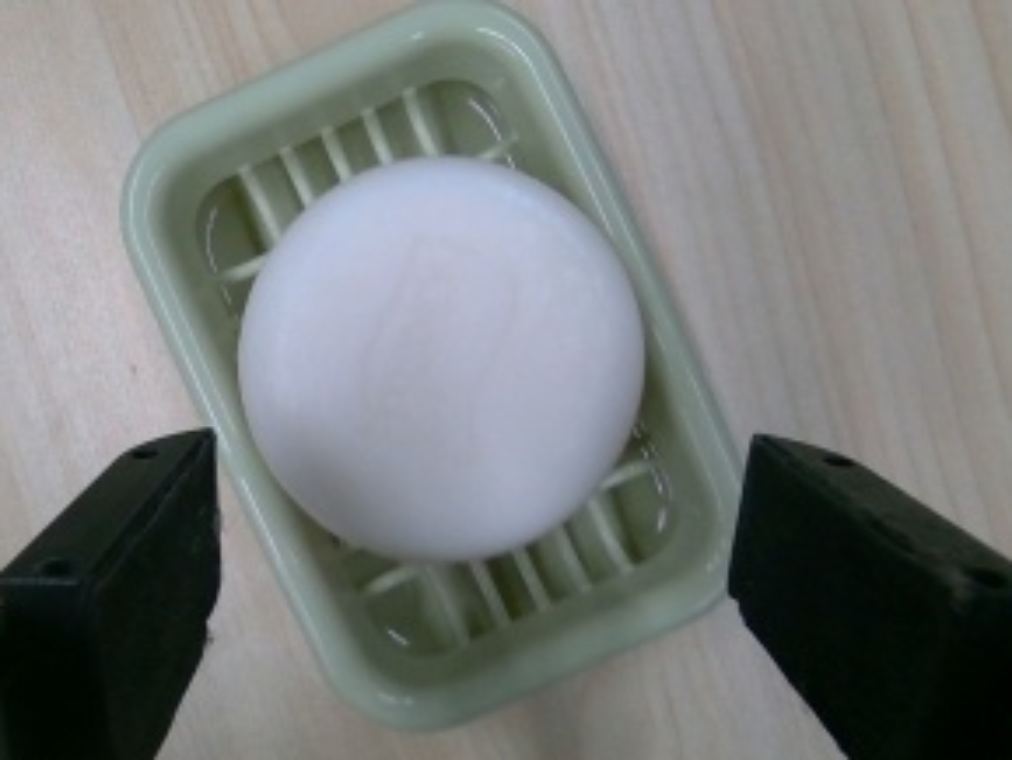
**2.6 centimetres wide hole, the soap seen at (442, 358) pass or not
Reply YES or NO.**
NO

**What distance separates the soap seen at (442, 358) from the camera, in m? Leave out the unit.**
0.115

